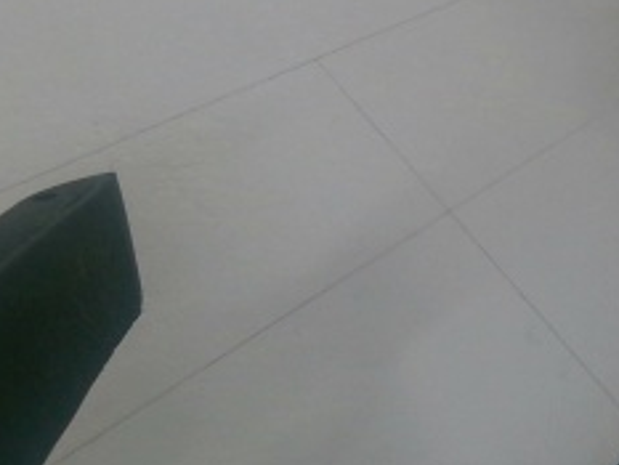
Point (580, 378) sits 197 millimetres from the camera.
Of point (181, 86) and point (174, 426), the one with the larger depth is point (181, 86).
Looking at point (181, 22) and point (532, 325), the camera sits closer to point (532, 325).
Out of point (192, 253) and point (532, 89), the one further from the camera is point (532, 89).
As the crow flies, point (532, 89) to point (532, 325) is 120 millimetres.
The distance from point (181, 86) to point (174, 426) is 137 millimetres.
